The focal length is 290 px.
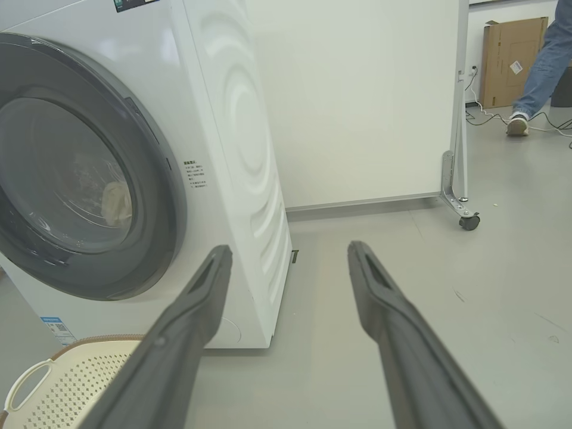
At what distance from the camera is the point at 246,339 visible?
637 mm

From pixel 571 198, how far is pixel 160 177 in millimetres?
1379

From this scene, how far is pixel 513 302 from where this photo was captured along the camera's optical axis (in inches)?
26.47

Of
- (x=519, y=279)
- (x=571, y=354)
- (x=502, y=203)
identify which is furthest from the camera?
(x=502, y=203)

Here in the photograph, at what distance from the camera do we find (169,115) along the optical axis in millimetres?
431

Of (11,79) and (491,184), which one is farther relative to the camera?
(491,184)

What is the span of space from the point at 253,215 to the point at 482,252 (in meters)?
0.70

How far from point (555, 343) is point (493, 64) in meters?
2.71

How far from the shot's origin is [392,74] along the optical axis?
0.95 meters

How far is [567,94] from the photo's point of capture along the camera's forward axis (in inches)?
93.36

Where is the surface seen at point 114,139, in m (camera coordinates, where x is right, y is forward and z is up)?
(-0.261, 0.444, 0.113)

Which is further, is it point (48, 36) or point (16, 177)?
point (16, 177)

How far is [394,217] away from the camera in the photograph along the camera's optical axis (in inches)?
44.60

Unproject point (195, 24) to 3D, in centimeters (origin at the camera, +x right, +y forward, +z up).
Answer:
(-12.8, 41.0, 26.9)

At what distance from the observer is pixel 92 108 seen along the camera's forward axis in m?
0.43

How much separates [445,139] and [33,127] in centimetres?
114.6

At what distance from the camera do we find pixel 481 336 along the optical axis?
60.8cm

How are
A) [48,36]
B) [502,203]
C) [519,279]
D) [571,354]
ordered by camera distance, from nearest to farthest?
[48,36] → [571,354] → [519,279] → [502,203]

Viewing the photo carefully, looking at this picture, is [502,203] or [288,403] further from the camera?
[502,203]

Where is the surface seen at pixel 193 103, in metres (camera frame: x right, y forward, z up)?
(-0.131, 0.418, 0.158)

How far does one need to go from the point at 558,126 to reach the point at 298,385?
2.37 meters

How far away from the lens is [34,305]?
692 mm

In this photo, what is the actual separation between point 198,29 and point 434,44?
2.673ft
